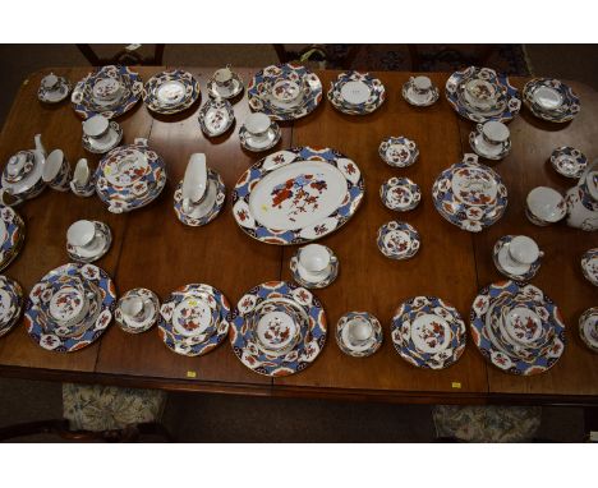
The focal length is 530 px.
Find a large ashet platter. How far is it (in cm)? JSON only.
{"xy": [297, 196], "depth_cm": 160.2}
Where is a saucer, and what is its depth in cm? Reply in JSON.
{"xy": [208, 202], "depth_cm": 158.5}
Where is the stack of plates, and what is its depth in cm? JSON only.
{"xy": [277, 328], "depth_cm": 142.4}
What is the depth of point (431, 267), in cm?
149.4
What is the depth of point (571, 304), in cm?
144.2
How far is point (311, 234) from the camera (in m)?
1.533
